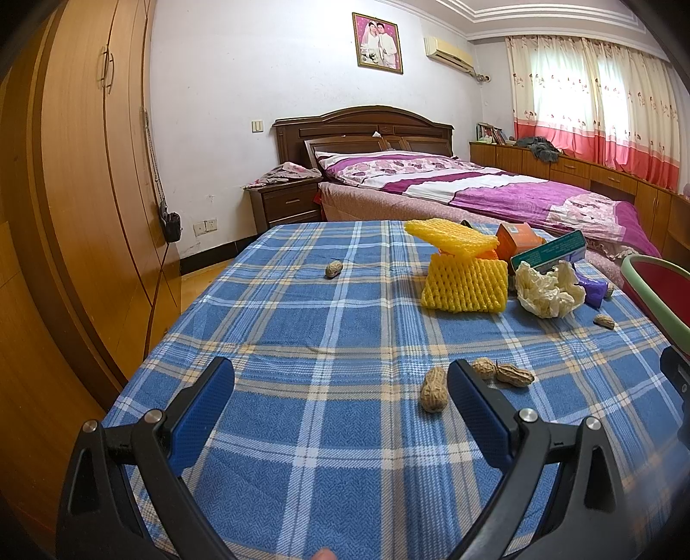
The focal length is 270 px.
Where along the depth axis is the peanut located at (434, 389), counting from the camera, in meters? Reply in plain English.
The peanut located at (434, 389) is at a depth of 0.141 m.
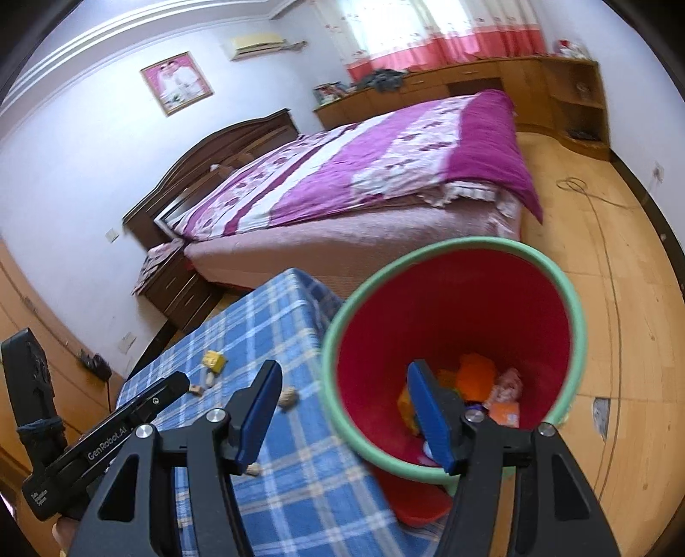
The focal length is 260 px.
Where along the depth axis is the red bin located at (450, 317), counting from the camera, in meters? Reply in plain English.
The red bin located at (450, 317) is at a depth of 0.342 m.
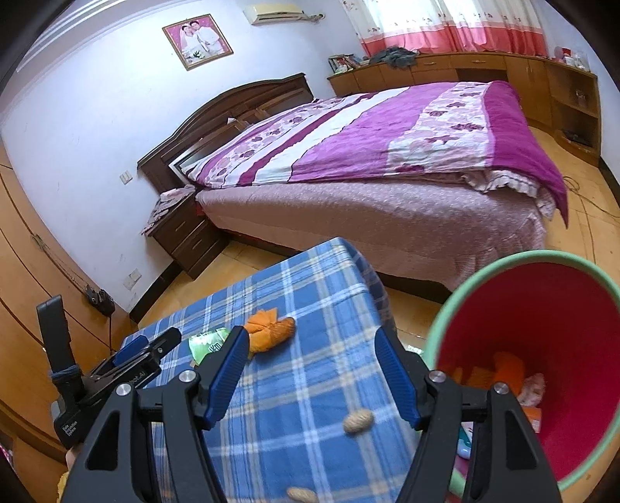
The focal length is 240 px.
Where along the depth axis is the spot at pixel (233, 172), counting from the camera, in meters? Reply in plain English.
The spot at pixel (233, 172) is at a depth of 1.338 m.
